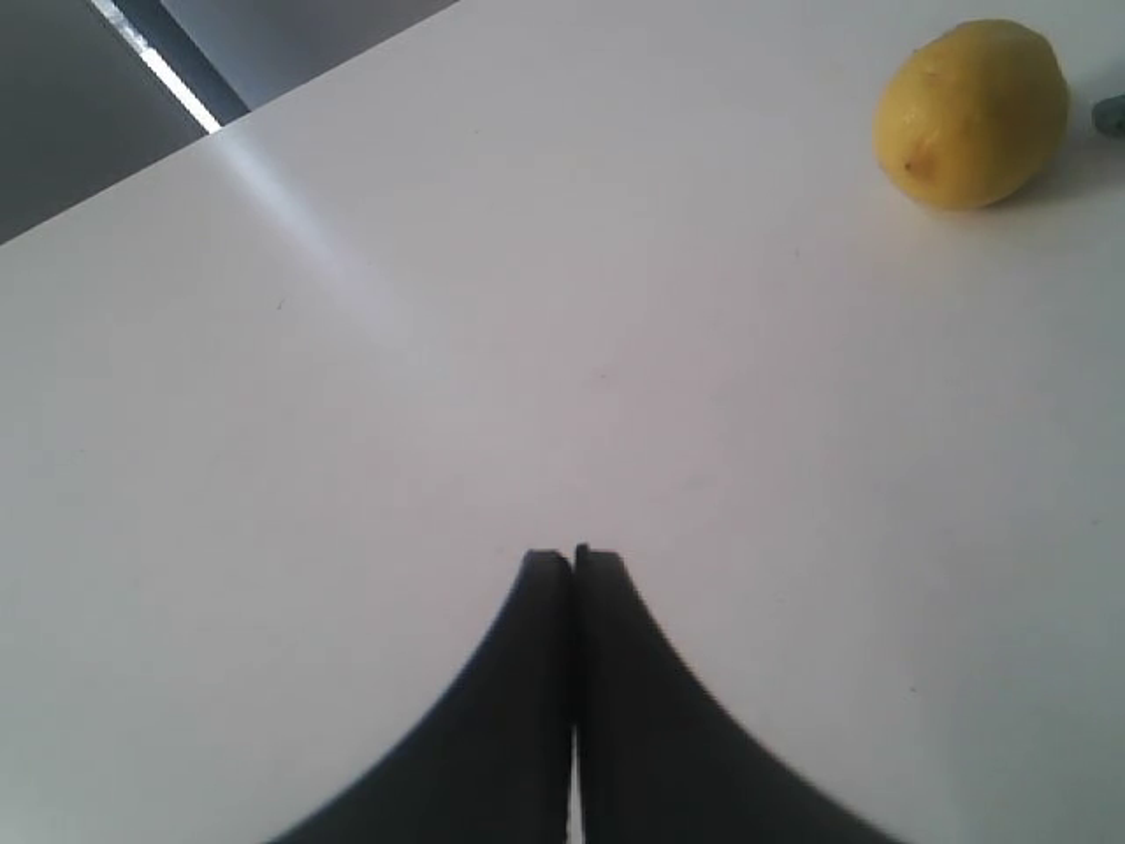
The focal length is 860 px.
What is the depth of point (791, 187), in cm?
35.5
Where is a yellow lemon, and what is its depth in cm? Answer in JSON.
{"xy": [971, 115], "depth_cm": 26.7}
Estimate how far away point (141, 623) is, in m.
0.35
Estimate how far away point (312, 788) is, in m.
0.27
